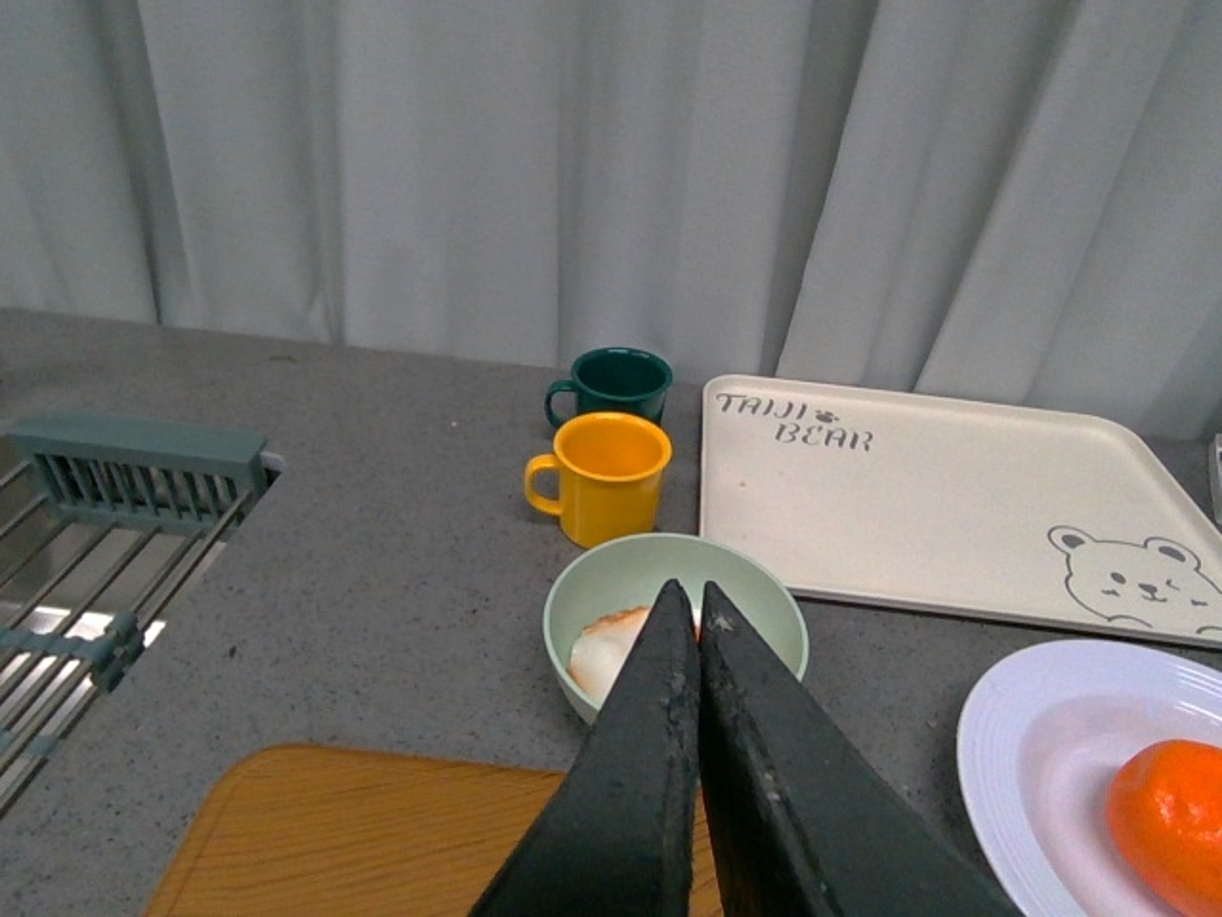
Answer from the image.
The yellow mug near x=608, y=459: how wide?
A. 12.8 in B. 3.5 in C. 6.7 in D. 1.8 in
B
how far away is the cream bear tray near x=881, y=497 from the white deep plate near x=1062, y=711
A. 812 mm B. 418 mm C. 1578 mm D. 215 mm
D
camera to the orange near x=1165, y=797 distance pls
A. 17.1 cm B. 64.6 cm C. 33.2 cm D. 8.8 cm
C
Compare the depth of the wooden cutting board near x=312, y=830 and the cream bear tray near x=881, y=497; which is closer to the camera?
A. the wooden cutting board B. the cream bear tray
A
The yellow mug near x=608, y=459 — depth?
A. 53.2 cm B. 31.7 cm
A
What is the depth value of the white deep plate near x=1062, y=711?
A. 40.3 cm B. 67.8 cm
A
